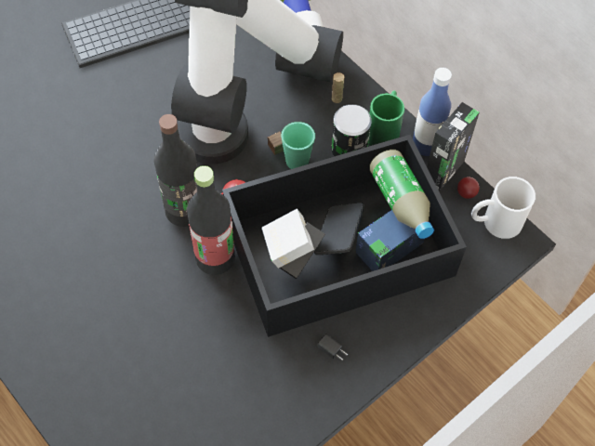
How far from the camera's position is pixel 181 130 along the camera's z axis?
190.7cm

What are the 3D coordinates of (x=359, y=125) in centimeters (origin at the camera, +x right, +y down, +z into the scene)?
(12.1, -19.0, 182.7)

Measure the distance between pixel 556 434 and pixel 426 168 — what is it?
1005mm

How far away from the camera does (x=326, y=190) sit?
1861 millimetres

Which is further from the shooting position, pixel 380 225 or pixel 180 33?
pixel 180 33

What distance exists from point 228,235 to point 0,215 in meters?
0.489

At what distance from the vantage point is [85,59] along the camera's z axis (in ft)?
6.624

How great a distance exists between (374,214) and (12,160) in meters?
0.743

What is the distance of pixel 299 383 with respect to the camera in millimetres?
1683

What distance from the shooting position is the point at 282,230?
1.704 metres

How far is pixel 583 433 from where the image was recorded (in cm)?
241.2

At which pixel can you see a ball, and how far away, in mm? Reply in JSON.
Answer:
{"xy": [468, 188], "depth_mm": 1844}

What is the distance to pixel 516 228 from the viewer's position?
1802 millimetres

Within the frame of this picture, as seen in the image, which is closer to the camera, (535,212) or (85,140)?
(85,140)

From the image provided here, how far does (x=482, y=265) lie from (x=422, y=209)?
0.656ft

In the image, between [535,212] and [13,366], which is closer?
[13,366]

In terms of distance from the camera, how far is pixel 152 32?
2054 millimetres

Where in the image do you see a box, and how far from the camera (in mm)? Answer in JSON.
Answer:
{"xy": [452, 144], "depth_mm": 1740}

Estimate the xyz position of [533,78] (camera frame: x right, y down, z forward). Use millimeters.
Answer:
(519, -318, 2059)
